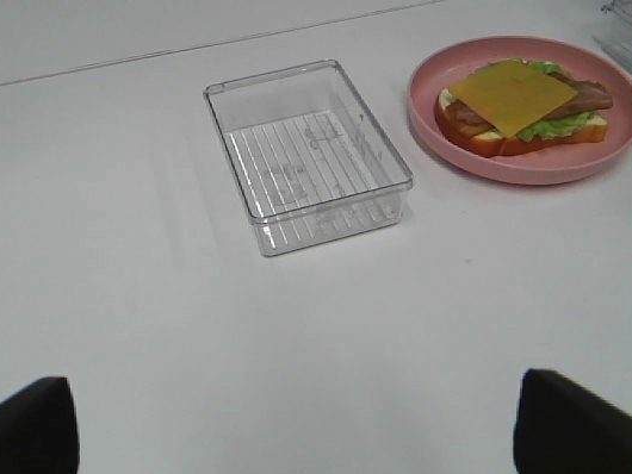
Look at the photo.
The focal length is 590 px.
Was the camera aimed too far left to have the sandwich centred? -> yes
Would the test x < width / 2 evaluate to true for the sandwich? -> no
